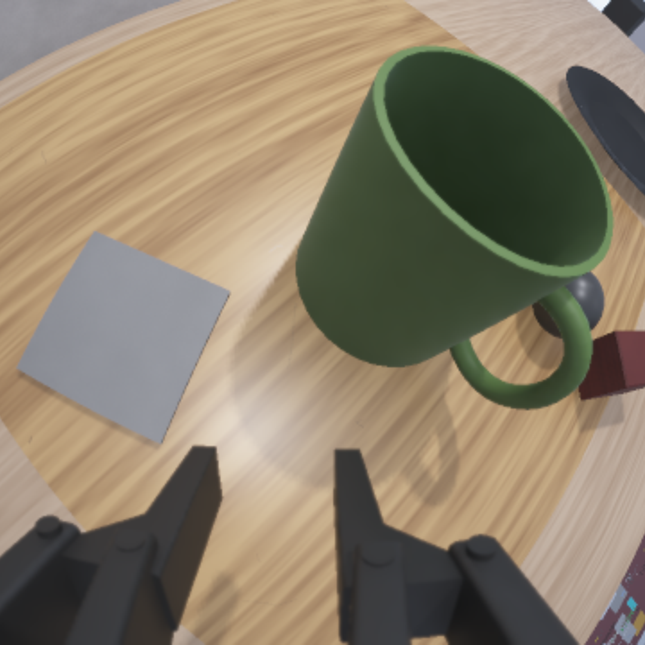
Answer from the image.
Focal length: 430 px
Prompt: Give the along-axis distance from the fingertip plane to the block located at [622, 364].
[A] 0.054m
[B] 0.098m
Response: B

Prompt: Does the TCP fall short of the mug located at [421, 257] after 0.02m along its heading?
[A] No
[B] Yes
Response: B

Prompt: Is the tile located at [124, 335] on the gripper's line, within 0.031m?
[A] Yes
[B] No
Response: B

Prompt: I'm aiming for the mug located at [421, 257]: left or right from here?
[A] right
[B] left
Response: A

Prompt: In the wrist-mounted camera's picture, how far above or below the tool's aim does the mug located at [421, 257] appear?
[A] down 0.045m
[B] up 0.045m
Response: B

